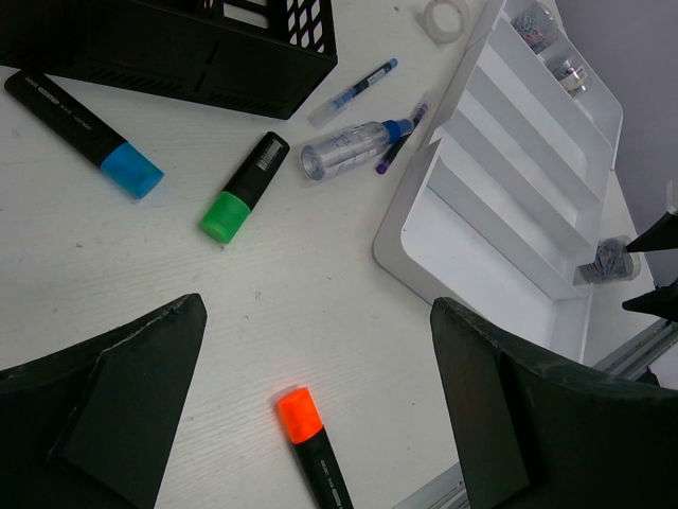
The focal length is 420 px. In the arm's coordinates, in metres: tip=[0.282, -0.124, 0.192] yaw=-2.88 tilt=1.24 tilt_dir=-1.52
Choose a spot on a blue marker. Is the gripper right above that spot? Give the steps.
Blue marker: pixel (331, 110)
Spot straight below the gripper: (197, 343)
Gap right in the image ≈ 0.098 m
Gap up in the image ≈ 0.219 m
Image right, in the arm's axes = (cos(yaw), sin(yaw)) = (cos(-2.88), sin(-2.88)) = (-0.966, -0.259)
Image up, in the arm's axes = (-sin(yaw), cos(yaw)) = (0.259, -0.966)
Move = gap right × image right + gap up × image up = 0.098 × (-0.966, -0.259) + 0.219 × (0.259, -0.966) = (-0.038, -0.237) m
Target = tip + move = (0.282, -0.124) + (-0.038, -0.237) = (0.244, -0.361) m
Distance to move = √((-0.038)² + (-0.237)²) = 0.240 m
Lined up (within 0.02 m)? 0.240 ≥ 0.02, so no
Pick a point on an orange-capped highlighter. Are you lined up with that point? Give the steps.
Orange-capped highlighter: pixel (304, 428)
Spot straight below the gripper: (197, 343)
Gap right in the image ≈ 0.079 m
Gap up in the image ≈ -0.060 m
Image right, in the arm's axes = (cos(yaw), sin(yaw)) = (cos(-2.88), sin(-2.88)) = (-0.966, -0.259)
Image up, in the arm's axes = (-sin(yaw), cos(yaw)) = (0.259, -0.966)
Move = gap right × image right + gap up × image up = 0.079 × (-0.966, -0.259) + (-0.060) × (0.259, -0.966) = (-0.092, 0.037) m
Target = tip + move = (0.282, -0.124) + (-0.092, 0.037) = (0.190, -0.087) m
Distance to move = √((-0.092)² + 0.037²) = 0.099 m
Lined up (within 0.02 m)? 0.099 ≥ 0.02, so no
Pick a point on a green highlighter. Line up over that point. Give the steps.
Green highlighter: pixel (236, 202)
Spot straight below the gripper: (197, 343)
Gap right in the image ≈ 0.014 m
Gap up in the image ≈ 0.104 m
Image right, in the arm's axes = (cos(yaw), sin(yaw)) = (cos(-2.88), sin(-2.88)) = (-0.966, -0.259)
Image up, in the arm's axes = (-sin(yaw), cos(yaw)) = (0.259, -0.966)
Move = gap right × image right + gap up × image up = 0.014 × (-0.966, -0.259) + 0.104 × (0.259, -0.966) = (0.013, -0.104) m
Target = tip + move = (0.282, -0.124) + (0.013, -0.104) = (0.295, -0.228) m
Distance to move = √(0.013² + (-0.104)²) = 0.105 m
Lined up to begin with (within 0.02 m)? 0.105 ≥ 0.02, so no
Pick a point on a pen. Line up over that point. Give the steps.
Pen: pixel (422, 110)
Spot straight below the gripper: (197, 343)
Gap right in the image ≈ 0.212 m
Gap up in the image ≈ 0.259 m
Image right, in the arm's axes = (cos(yaw), sin(yaw)) = (cos(-2.88), sin(-2.88)) = (-0.966, -0.259)
Image up, in the arm's axes = (-sin(yaw), cos(yaw)) = (0.259, -0.966)
Move = gap right × image right + gap up × image up = 0.212 × (-0.966, -0.259) + 0.259 × (0.259, -0.966) = (-0.138, -0.305) m
Target = tip + move = (0.282, -0.124) + (-0.138, -0.305) = (0.144, -0.429) m
Distance to move = √((-0.138)² + (-0.305)²) = 0.335 m
Lined up to begin with (within 0.02 m)? 0.335 ≥ 0.02, so no
